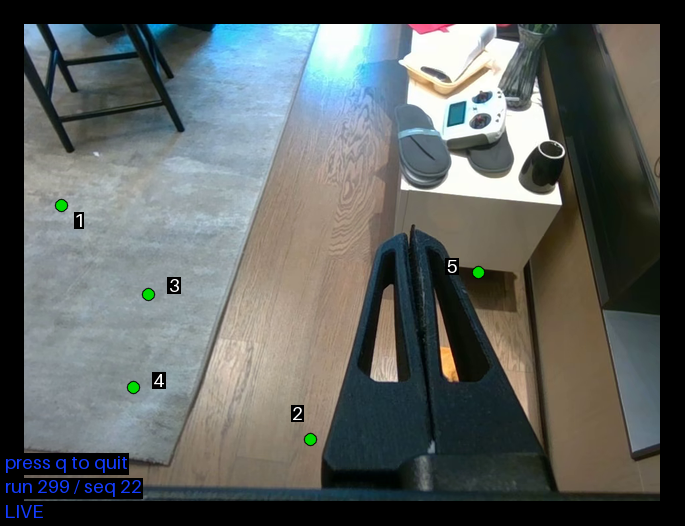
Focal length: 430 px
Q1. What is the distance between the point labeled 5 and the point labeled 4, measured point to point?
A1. 105cm

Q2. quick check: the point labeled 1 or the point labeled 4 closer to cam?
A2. the point labeled 4

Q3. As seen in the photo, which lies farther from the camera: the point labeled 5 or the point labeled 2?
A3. the point labeled 5

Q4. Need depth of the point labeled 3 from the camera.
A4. 130cm

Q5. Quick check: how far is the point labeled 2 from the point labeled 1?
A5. 115cm

